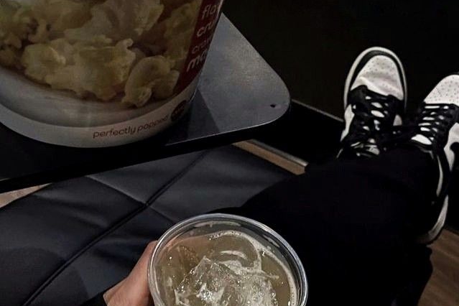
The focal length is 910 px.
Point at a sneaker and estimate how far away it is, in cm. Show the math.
Position in the image: (447, 134)
Opposite edges: (427, 243), (458, 71)
Span in pixels = √((458 − 427)² + (243 − 71)²) = 175 px
Actual span ≈ 20.3 cm
Distance from the camera = focal length × actual span / span in pixels = 910 × 20.3 / 175 = 105.6 cm
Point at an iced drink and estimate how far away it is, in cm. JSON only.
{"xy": [223, 302], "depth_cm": 57.4}
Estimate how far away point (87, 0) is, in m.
0.42
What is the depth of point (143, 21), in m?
0.43
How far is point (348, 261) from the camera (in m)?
0.73
